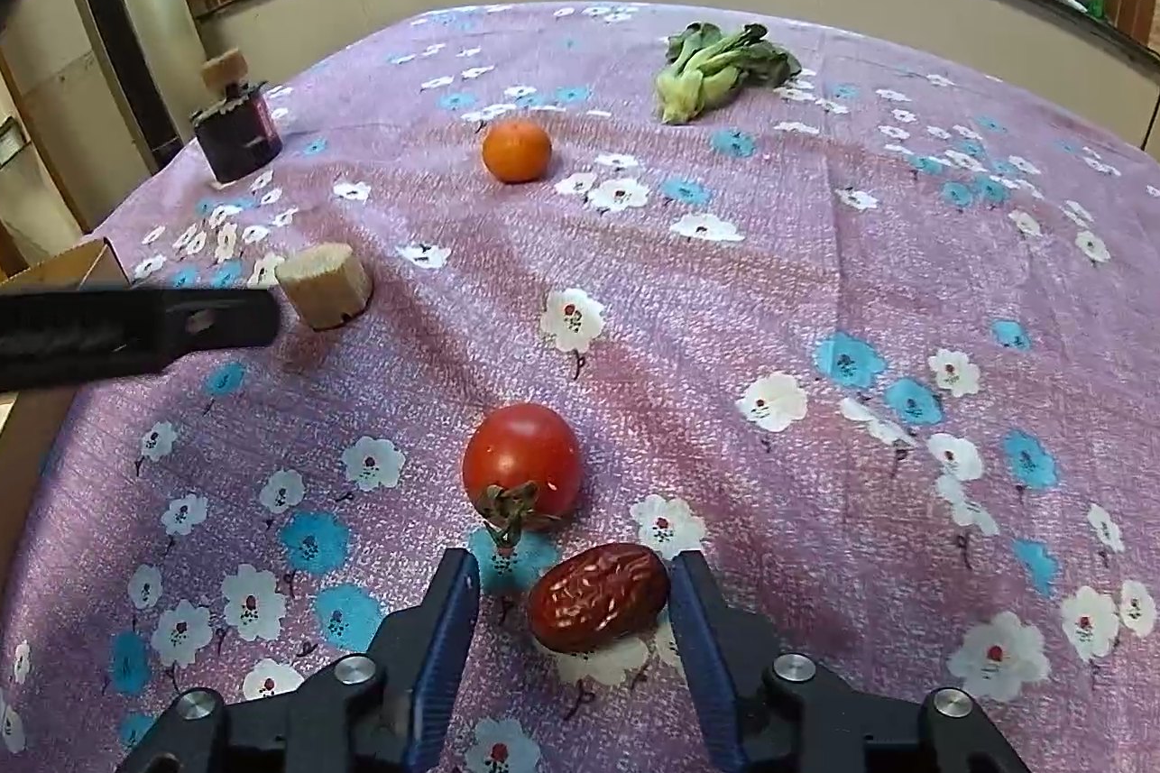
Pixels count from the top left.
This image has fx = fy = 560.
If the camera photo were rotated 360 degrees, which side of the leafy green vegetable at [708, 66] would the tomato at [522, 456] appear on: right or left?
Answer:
left
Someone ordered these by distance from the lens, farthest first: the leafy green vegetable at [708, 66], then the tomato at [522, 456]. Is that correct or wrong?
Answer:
correct
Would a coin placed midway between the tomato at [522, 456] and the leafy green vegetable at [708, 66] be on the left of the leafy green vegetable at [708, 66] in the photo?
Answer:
yes
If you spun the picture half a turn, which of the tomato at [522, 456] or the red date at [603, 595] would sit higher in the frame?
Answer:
the red date
